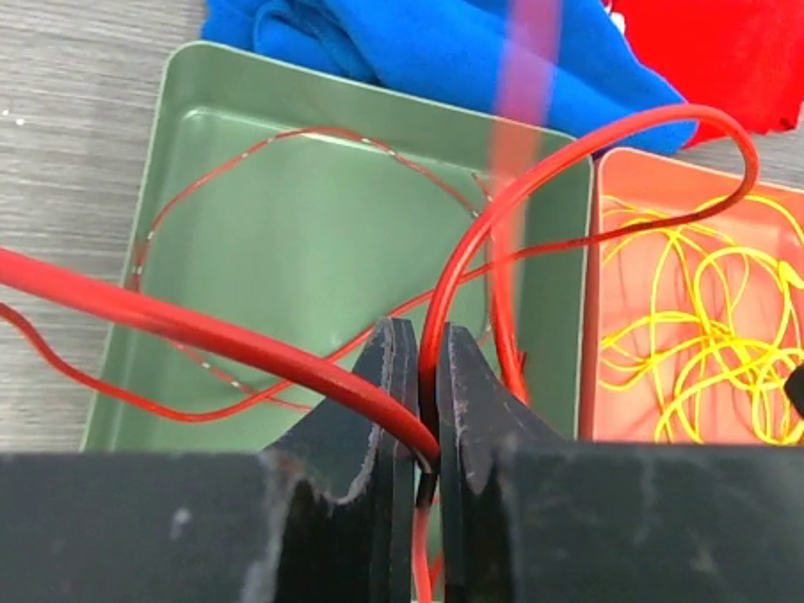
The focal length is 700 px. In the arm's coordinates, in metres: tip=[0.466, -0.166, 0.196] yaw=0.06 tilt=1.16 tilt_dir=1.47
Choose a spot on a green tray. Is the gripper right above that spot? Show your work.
Green tray: pixel (322, 233)
Where the gripper would land: (297, 390)
Offset right in the picture: about 0.008 m
Offset up in the picture: about 0.072 m
Picture right, in the arm's axes = (cos(yaw), sin(yaw)) = (cos(0.06), sin(0.06)) = (0.998, 0.060)
Picture up, in the arm's axes = (-sin(yaw), cos(yaw)) = (-0.060, 0.998)
Move = offset right * picture right + offset up * picture up = 0.008 * (0.998, 0.060) + 0.072 * (-0.060, 0.998) = (0.004, 0.072) m
Goal = tip + move = (0.466, -0.166) + (0.004, 0.072) = (0.470, -0.094) m
Distance to move = sqrt(0.004^2 + 0.072^2) = 0.072 m
Lined up (within 0.02 m)? 0.072 >= 0.02, so no
